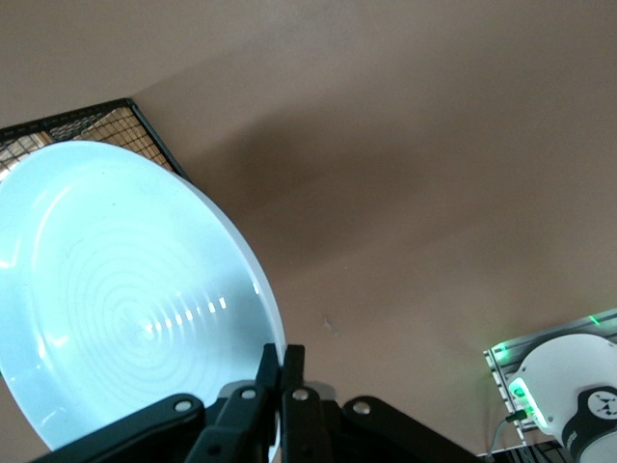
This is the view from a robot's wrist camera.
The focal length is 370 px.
Quick one: depth of the plate at column 126, row 289? Answer: 18.3 centimetres.
Now determine: the spot at pixel column 250, row 223 or the spot at pixel column 400, row 100, which is farther from the camera? Answer: The spot at pixel column 250, row 223.
What's the depth of the spot at pixel column 465, row 273 in this frame? Answer: 52.3 centimetres.
Which of the spot at pixel column 40, row 258 and the spot at pixel column 49, row 74 is at the greater distance from the camera? Answer: The spot at pixel column 49, row 74.
If I drew a straight line from the spot at pixel column 465, row 273 to the spot at pixel column 40, row 258, how long would it be? Answer: 48.9 centimetres.
